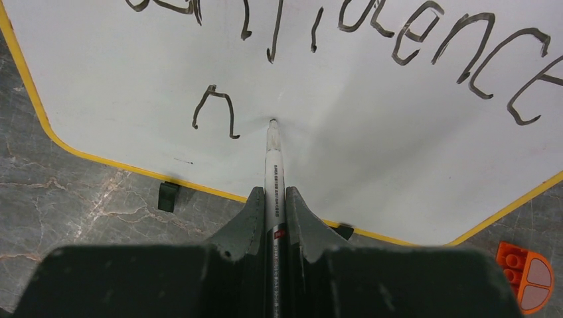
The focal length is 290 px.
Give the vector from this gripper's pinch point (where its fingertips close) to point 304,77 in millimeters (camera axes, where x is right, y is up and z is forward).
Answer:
(15, 63, 7)

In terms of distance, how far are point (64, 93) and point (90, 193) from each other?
98 mm

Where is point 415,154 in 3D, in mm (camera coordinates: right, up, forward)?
(88, 4, 185)

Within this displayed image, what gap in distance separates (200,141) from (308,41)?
10.2cm

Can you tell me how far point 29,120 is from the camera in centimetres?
23.8

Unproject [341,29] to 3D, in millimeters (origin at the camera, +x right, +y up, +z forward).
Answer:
(30, 63, 137)

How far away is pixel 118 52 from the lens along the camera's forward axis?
160mm

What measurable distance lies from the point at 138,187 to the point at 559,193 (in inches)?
17.57

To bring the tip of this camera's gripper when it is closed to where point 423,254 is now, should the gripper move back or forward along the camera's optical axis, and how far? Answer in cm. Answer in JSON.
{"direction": "back", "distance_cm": 11.7}

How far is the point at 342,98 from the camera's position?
16.3cm

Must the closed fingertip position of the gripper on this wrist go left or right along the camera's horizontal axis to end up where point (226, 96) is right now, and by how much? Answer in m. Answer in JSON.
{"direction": "left", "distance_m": 0.031}

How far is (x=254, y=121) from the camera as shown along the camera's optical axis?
18.3cm

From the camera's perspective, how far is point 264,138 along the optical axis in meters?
0.19

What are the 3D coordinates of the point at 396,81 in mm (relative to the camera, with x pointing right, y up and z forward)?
(62, 42, 152)

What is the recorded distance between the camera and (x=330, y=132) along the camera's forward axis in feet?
0.60

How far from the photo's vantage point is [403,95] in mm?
157

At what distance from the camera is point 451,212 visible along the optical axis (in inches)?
8.73

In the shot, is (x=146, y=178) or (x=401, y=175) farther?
(x=146, y=178)

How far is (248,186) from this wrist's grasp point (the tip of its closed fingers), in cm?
8.3

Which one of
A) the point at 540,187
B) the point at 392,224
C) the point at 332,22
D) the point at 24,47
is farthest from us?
the point at 392,224

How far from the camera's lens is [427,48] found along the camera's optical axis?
0.14m

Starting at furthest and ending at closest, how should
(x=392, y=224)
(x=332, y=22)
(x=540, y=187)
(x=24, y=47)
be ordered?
1. (x=392, y=224)
2. (x=540, y=187)
3. (x=24, y=47)
4. (x=332, y=22)

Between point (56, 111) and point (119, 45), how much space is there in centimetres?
8.3

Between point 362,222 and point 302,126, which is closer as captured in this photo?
point 302,126

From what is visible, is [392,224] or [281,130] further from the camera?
[392,224]

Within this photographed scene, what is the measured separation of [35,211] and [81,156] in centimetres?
6.9

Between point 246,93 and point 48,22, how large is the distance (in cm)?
11.1
